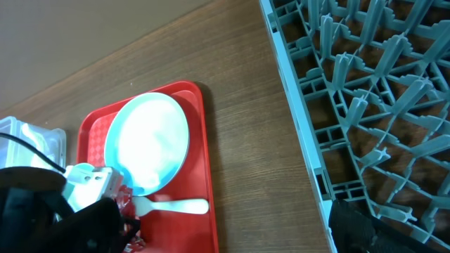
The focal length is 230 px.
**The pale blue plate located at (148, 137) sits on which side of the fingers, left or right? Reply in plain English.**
To center on the pale blue plate located at (148, 137), the arm must translate left.

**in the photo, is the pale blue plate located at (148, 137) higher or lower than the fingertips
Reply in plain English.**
The pale blue plate located at (148, 137) is higher in the photo.

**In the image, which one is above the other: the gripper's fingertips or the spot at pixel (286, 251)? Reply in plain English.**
The gripper's fingertips appear above the spot at pixel (286, 251) in the image.

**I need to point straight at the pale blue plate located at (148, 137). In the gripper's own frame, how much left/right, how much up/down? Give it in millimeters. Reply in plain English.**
In the gripper's frame, pointing the fingers straight at the pale blue plate located at (148, 137) calls for a shift of 141 mm left and 124 mm down.

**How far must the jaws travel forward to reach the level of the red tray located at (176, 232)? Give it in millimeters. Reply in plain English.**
Ignoring sideways offset, the red tray located at (176, 232) is ahead of the fingertips along the gripper's pointing direction by 182 mm.

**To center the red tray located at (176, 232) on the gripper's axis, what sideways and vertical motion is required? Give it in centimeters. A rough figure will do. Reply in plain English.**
The alignment correction needed for the red tray located at (176, 232) in the end effector's frame is 7 cm left and 23 cm down.

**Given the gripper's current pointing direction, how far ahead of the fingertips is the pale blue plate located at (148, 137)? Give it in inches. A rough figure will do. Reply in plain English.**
Projected onto the approach axis, the distance from the fingertips to the pale blue plate located at (148, 137) comes to 12 in.

